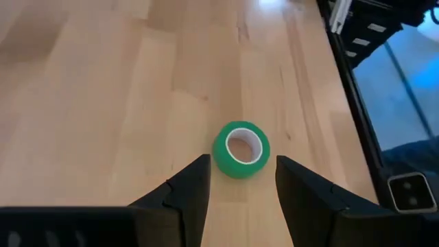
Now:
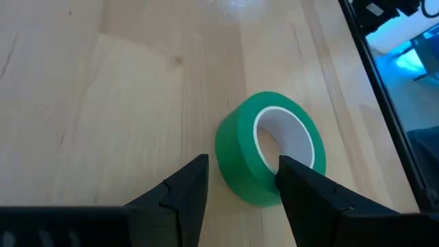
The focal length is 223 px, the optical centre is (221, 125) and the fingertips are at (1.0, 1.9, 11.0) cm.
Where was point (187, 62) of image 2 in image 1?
[210, 98]
